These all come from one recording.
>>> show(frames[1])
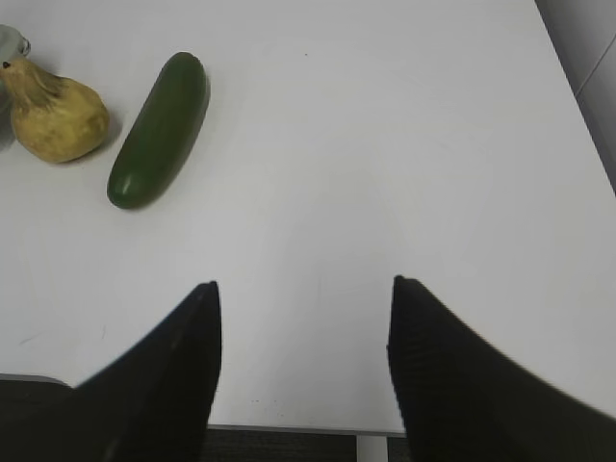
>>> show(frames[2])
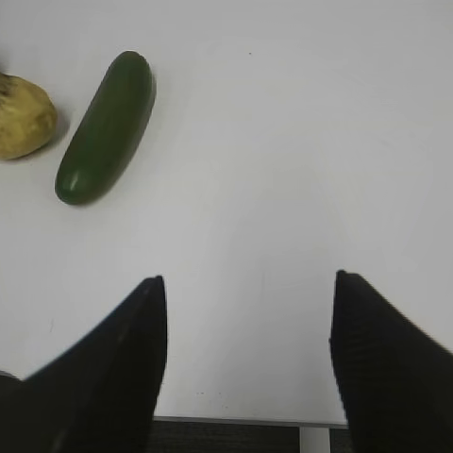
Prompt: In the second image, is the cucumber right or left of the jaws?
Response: Left.

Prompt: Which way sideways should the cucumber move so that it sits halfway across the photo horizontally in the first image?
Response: Right.

